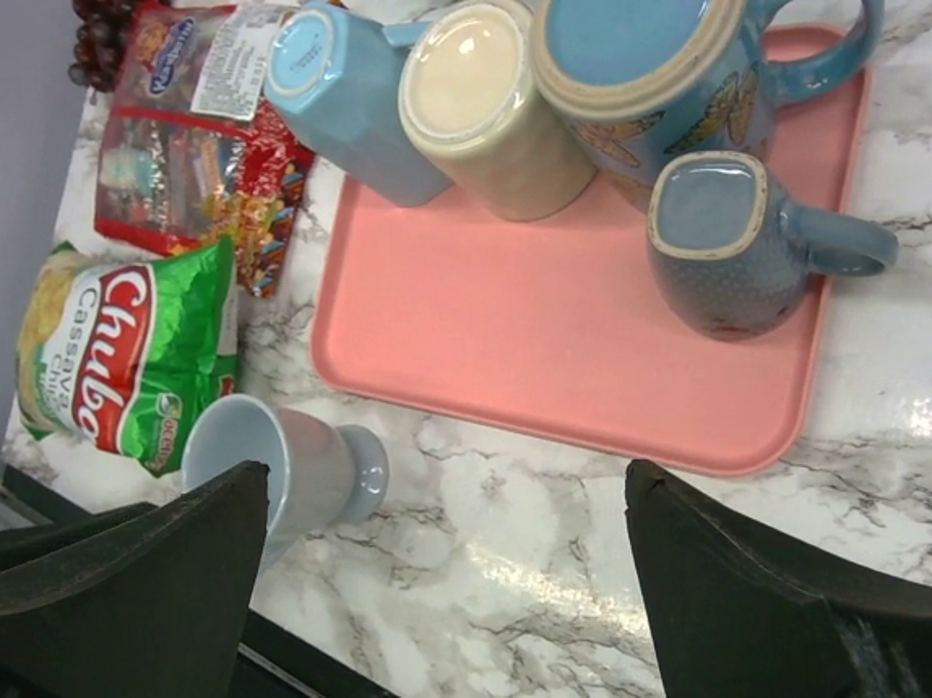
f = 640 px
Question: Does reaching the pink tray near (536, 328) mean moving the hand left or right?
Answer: Right

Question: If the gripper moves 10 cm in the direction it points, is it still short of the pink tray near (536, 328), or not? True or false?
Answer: True

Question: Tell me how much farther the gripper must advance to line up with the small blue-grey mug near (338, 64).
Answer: About 24.8 cm

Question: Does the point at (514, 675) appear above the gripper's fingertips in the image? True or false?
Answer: False

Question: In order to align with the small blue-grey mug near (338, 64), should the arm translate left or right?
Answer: Left

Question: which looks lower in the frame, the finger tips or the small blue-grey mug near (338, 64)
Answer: The finger tips

